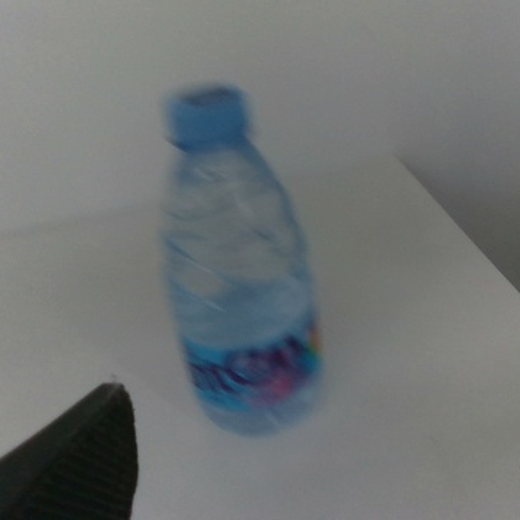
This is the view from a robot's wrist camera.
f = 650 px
[request] Tell me if the tool tip is pointed at the bottle with no more than 30 mm of miss.
[reply] No.
